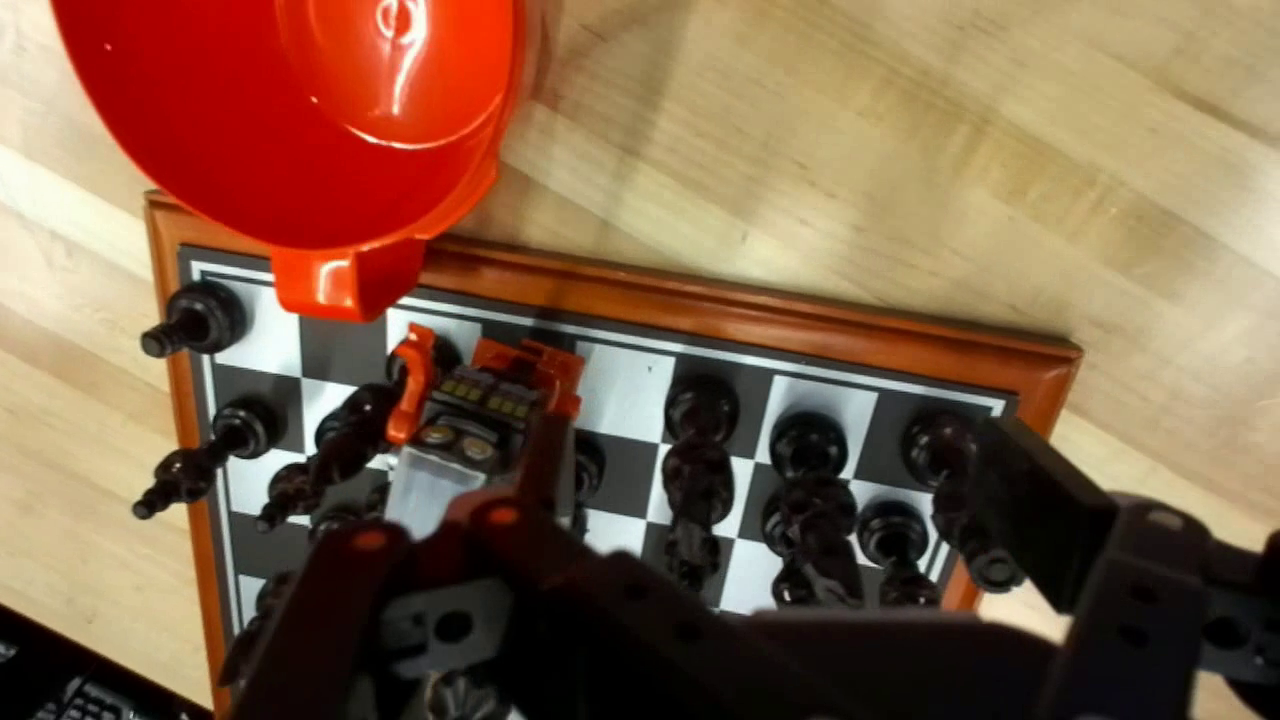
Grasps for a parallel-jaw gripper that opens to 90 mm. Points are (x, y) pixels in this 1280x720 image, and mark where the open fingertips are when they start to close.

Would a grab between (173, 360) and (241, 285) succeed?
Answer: Yes

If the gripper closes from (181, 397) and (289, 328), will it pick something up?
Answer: No

